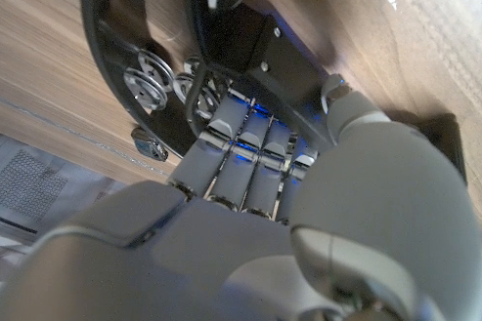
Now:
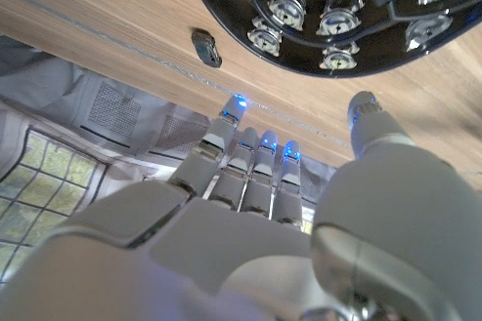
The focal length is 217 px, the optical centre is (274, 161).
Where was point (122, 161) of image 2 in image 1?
[18, 252]
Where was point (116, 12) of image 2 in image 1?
[42, 95]
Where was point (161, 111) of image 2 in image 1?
[94, 187]
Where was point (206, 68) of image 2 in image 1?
[150, 158]
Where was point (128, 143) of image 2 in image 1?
[35, 227]
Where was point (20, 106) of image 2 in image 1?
out of view
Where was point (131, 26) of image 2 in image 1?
[60, 110]
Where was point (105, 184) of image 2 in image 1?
out of view
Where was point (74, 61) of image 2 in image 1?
out of view
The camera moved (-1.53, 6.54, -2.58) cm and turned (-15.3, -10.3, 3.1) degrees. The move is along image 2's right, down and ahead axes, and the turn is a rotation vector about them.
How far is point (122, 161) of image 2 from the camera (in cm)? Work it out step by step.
In image 1: (18, 252)
Lens distortion: small, but non-square pixels can throw off triangulation
Depth ≈ 60.8 cm
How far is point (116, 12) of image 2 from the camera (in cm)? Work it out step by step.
In image 1: (42, 95)
Lens distortion: small, but non-square pixels can throw off triangulation
Depth ≈ 32.2 cm
